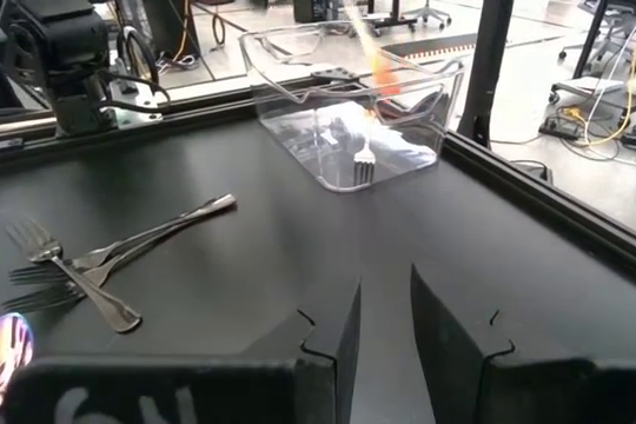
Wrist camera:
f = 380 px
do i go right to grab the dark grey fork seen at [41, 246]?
no
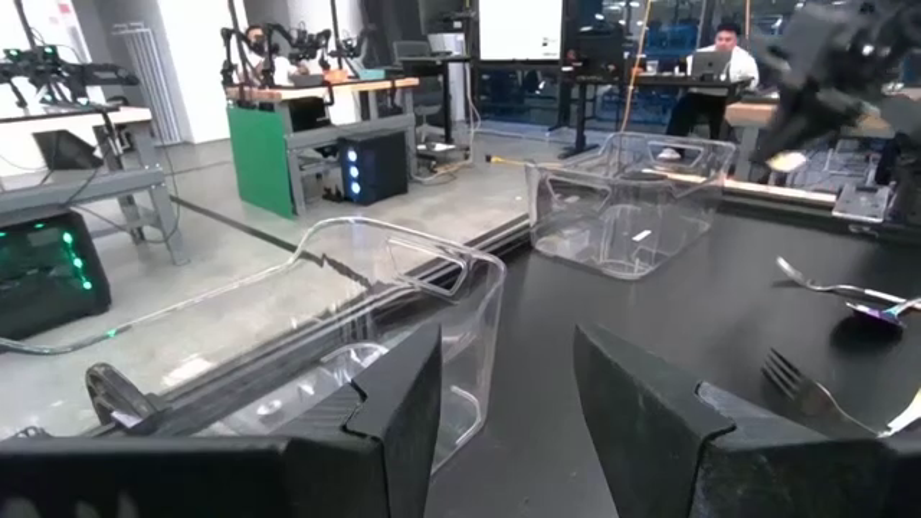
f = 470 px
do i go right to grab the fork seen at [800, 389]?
yes
